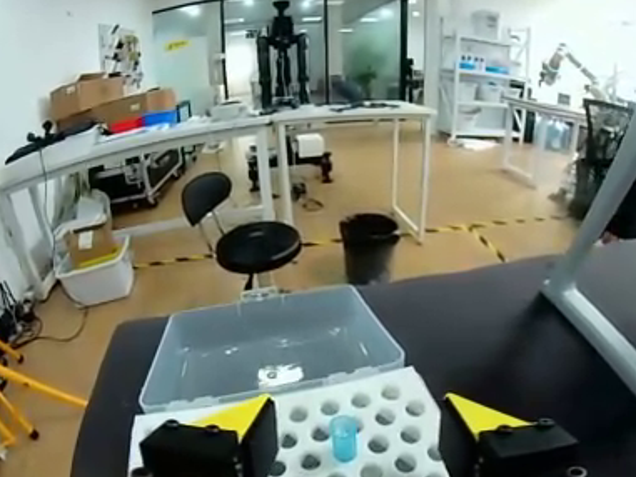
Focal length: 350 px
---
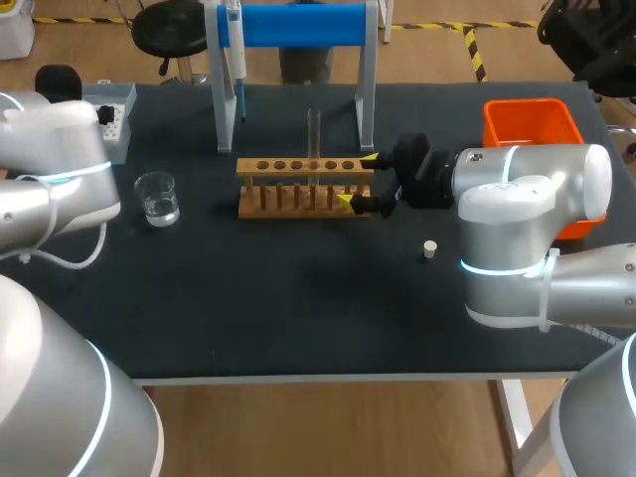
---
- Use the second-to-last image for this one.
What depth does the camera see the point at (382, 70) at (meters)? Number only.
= 5.28
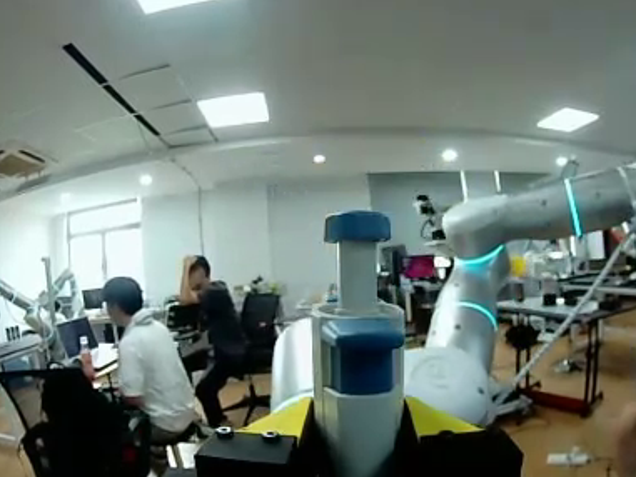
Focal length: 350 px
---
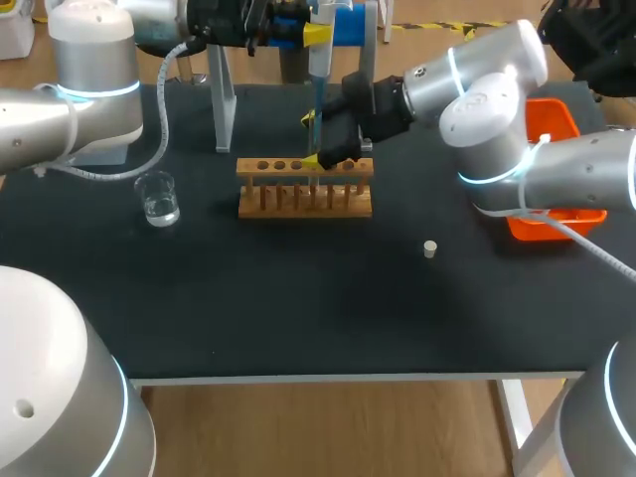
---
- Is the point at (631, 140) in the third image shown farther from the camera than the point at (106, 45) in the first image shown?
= yes
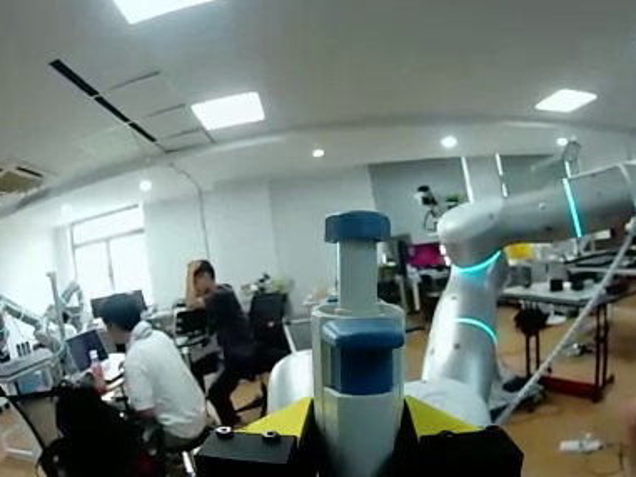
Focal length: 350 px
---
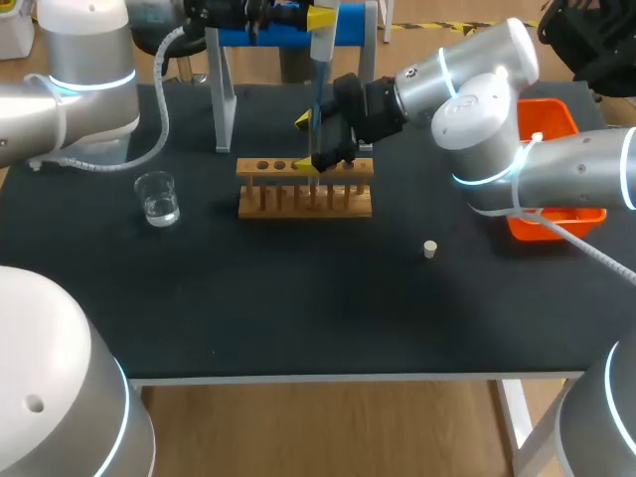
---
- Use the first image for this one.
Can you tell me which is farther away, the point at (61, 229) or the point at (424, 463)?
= point at (61, 229)
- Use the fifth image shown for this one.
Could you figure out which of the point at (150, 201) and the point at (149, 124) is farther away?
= point at (150, 201)
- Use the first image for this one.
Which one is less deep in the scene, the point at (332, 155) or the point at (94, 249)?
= point at (94, 249)
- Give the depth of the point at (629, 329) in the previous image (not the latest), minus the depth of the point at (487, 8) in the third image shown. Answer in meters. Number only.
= 0.81
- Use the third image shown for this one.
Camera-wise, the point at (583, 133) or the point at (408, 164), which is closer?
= point at (583, 133)
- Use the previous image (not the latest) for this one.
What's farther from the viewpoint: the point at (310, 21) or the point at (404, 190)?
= point at (404, 190)
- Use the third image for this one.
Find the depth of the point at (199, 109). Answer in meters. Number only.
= 2.93
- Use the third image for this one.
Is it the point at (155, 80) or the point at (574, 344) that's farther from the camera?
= point at (574, 344)
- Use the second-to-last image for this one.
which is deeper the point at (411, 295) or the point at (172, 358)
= point at (411, 295)
